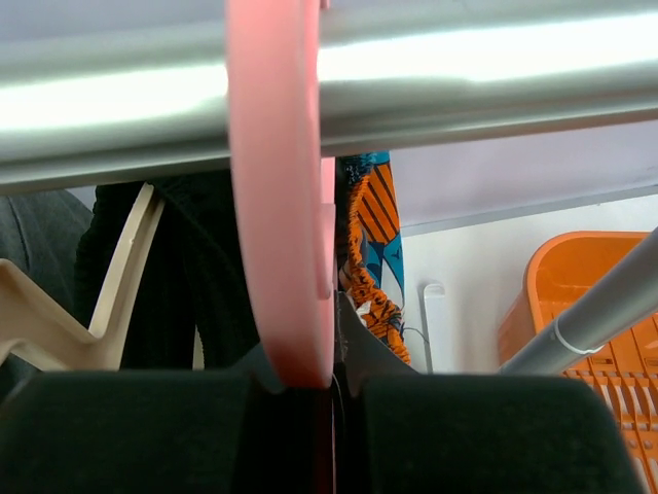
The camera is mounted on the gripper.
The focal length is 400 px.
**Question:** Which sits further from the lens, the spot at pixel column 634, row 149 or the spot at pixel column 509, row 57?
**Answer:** spot at pixel column 634, row 149

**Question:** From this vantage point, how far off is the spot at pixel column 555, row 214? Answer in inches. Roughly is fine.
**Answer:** 25

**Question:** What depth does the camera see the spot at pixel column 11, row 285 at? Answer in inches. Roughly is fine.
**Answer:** 4

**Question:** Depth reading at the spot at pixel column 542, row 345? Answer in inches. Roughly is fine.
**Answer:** 8

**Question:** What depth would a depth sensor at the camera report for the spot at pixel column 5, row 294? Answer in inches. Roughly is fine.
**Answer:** 4

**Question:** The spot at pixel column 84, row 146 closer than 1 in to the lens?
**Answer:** no

